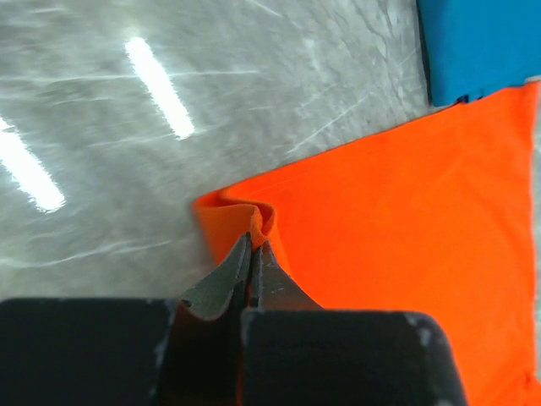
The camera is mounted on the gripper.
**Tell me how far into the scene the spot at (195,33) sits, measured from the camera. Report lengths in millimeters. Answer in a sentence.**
The depth of the spot at (195,33) is 204 mm.

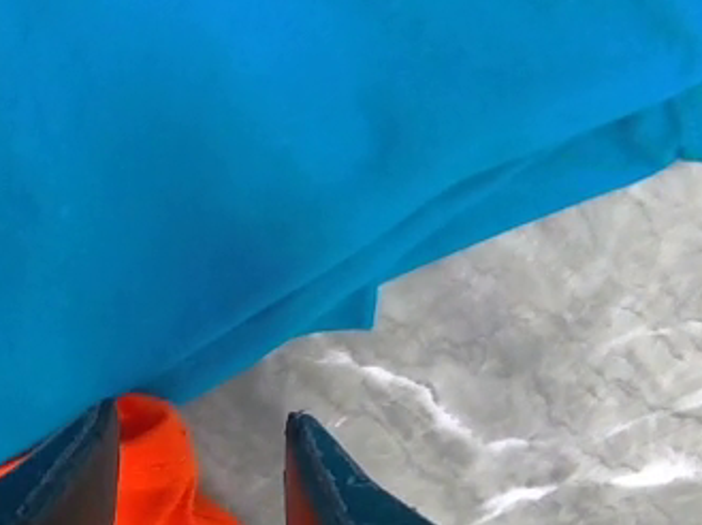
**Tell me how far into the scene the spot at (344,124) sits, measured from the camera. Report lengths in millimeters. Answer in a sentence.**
The depth of the spot at (344,124) is 172 mm.

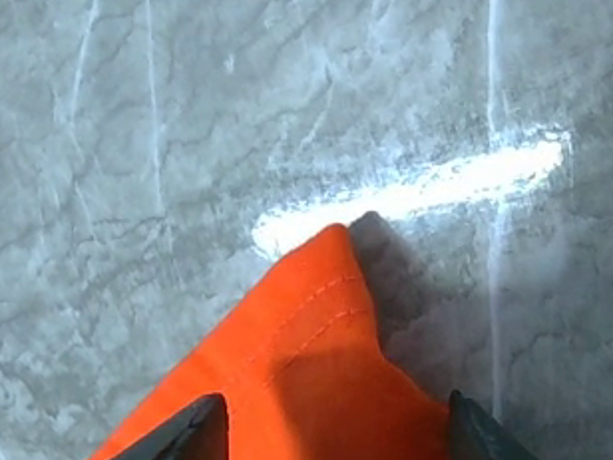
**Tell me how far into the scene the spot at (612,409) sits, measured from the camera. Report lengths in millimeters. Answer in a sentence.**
The depth of the spot at (612,409) is 130 mm.

